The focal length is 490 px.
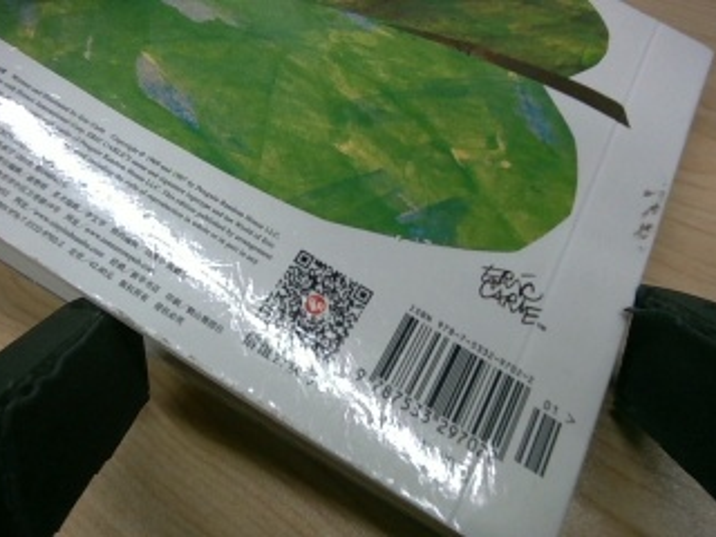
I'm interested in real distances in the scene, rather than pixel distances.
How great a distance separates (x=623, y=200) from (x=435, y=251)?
38mm

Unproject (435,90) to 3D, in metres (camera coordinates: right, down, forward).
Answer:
(0.015, -0.034, 0.093)

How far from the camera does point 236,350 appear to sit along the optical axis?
7.3cm

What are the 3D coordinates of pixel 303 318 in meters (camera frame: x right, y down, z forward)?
(-0.008, 0.007, 0.071)

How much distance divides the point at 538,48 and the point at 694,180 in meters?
0.057

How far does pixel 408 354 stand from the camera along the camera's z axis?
2.80 inches

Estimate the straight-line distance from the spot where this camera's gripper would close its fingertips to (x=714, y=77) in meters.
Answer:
0.118

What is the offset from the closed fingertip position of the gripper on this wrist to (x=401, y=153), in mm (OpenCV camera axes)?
(4, -27, -27)

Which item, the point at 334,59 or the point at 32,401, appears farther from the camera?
the point at 334,59

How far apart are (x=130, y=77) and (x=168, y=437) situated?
7.0 centimetres

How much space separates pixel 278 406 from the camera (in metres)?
0.070

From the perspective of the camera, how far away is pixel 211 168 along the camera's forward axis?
3.11 inches

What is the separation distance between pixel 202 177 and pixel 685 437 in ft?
0.271

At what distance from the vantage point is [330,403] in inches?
2.85

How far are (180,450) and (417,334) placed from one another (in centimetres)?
5.8

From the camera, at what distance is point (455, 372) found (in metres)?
0.071

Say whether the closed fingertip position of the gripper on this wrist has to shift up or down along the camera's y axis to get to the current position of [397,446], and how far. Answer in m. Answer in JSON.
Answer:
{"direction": "down", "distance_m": 0.020}

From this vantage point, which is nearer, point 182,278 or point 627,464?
point 182,278

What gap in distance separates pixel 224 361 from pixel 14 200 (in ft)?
0.134

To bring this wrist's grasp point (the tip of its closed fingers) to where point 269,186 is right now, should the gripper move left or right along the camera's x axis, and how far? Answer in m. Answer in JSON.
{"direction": "left", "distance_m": 0.018}

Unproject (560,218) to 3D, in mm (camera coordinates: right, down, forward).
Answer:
(35, -9, 85)

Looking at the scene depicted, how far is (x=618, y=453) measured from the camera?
0.311 ft

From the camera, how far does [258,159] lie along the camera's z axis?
0.081 metres

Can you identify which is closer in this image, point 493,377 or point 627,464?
point 493,377

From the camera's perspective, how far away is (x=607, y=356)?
0.076 m
